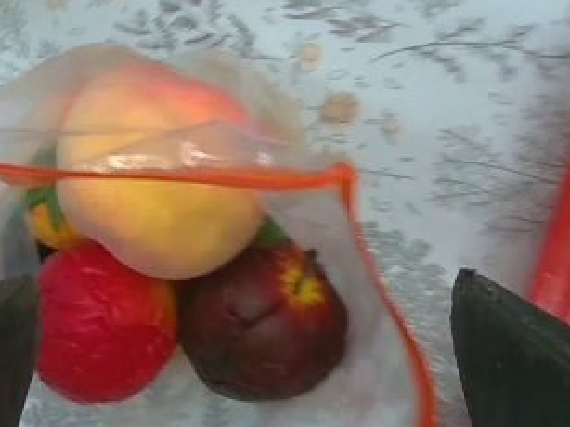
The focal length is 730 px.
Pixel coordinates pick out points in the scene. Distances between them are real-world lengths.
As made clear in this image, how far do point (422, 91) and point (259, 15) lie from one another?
0.11m

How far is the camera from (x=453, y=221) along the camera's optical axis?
369 mm

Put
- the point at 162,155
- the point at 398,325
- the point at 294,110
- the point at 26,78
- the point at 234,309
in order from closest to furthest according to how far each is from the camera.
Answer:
the point at 162,155 → the point at 234,309 → the point at 398,325 → the point at 294,110 → the point at 26,78

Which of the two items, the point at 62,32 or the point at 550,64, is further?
the point at 62,32

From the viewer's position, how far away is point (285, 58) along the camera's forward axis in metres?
0.41

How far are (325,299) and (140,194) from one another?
90 mm

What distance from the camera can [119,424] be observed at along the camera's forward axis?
384 mm

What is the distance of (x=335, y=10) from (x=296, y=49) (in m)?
0.03

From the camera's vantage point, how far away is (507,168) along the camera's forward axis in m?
0.37

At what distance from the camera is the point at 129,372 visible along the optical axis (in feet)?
0.93

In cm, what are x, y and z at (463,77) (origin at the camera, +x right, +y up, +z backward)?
(9.3, 7.2, -38.5)

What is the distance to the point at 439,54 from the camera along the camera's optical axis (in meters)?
0.39

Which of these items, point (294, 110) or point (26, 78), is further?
point (26, 78)

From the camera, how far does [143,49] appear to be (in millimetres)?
432

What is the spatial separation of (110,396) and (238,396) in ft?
0.17

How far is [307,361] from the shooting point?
28.0cm

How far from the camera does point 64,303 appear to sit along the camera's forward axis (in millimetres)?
277

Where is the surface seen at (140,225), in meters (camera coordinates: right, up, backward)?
(-0.048, -0.004, -0.241)

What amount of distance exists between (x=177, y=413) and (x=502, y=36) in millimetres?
260

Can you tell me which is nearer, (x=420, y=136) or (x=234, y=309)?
(x=234, y=309)

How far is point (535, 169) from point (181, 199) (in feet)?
0.67

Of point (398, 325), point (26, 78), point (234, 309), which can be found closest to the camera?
point (234, 309)

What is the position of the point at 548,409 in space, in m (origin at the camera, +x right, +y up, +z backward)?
(0.036, -0.027, -0.103)
